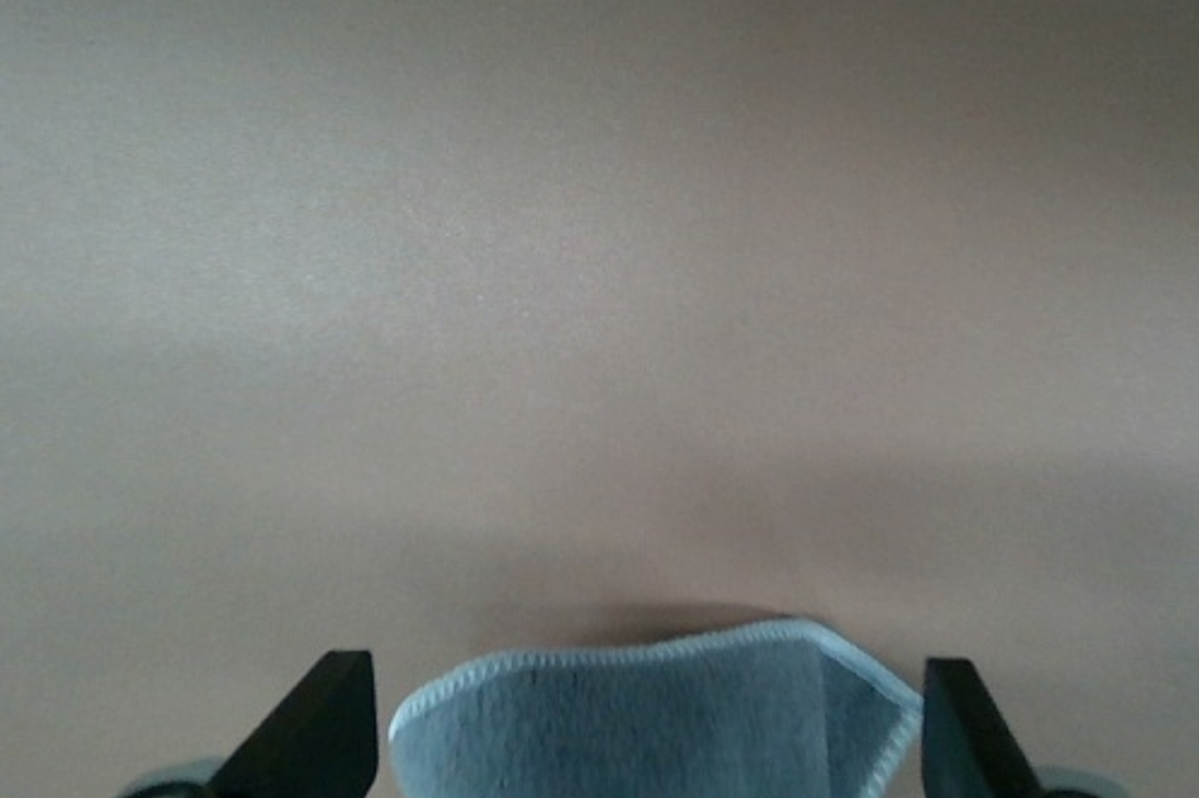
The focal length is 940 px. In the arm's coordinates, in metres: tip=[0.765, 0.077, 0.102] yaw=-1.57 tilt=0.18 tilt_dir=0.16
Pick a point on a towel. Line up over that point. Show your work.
Towel: at (642, 767)
Going straight down, the gripper lands at: (689, 566)
Gap right in the picture ≈ -0.008 m
Gap up in the picture ≈ -0.036 m
Picture right, in the arm's axes = (cos(yaw), sin(yaw)) = (cos(-1.57), sin(-1.57)) = (0.001, -1.000)
Picture up, in the arm's axes = (-sin(yaw), cos(yaw)) = (1.000, 0.001)
Move = gap right · picture right + gap up · picture up = -0.008 · (0.001, -1.000) + (-0.036) · (1.000, 0.001) = (-0.036, 0.008) m
New position = tip + move = (0.765, 0.077) + (-0.036, 0.008) = (0.729, 0.085) m
Distance to move = √((-0.036)² + 0.008²) = 0.037 m
Lined up before moving (within 0.02 m)? 0.037 ≥ 0.02, so no
